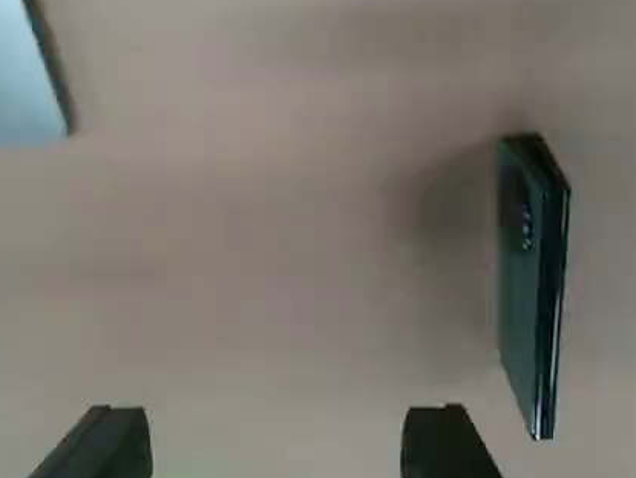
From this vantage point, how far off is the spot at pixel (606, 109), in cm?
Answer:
30.0
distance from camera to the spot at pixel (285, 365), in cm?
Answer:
40.2
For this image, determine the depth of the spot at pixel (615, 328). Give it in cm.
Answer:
36.7
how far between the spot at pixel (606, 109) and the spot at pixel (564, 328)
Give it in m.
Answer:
0.141
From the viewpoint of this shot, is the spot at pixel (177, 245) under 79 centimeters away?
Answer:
yes
